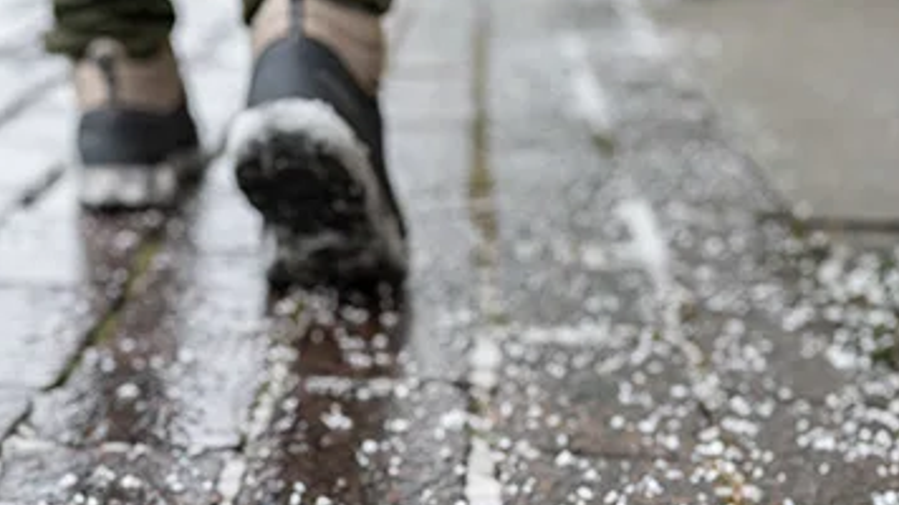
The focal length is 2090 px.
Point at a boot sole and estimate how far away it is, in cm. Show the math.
Pixel: (316, 195)
Edges: (258, 107), (375, 281)
Span in pixels = sqrt((375 - 258)**2 + (281 - 107)**2) = 210 px
Physical span ~ 13.2 cm
Depth = focal length * physical span / span in pixels = 2090 * 13.2 / 210 = 131.4 cm
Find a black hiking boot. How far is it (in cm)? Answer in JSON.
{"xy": [319, 140], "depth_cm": 128.6}
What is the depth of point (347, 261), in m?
1.38
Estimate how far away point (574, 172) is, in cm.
169.0
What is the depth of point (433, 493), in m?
1.15
